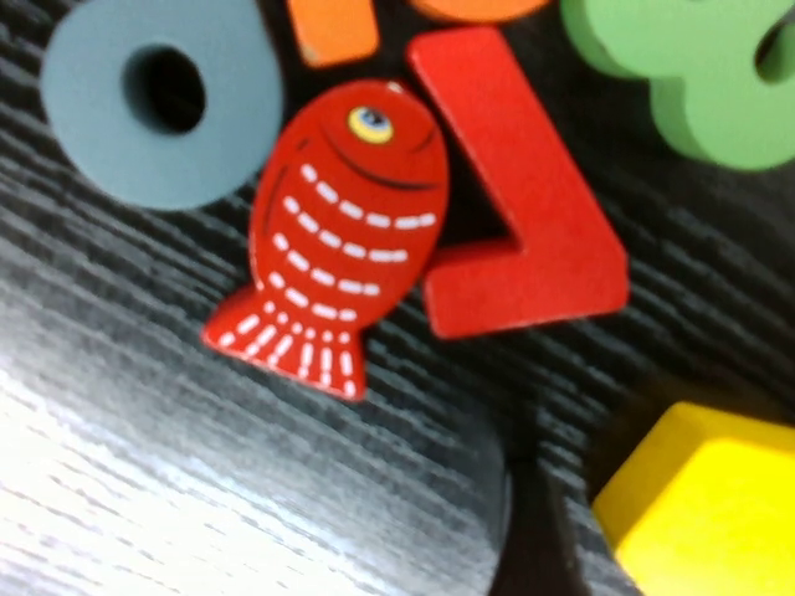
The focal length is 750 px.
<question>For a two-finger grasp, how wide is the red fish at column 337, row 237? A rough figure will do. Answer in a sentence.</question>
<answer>It measures about 2 cm.</answer>
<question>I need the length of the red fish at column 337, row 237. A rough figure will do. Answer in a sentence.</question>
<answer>It comes to about 4 cm.</answer>
